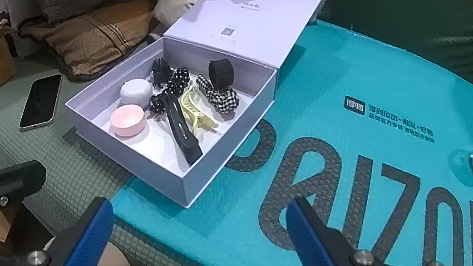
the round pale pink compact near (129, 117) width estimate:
51mm
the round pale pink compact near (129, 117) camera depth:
390mm
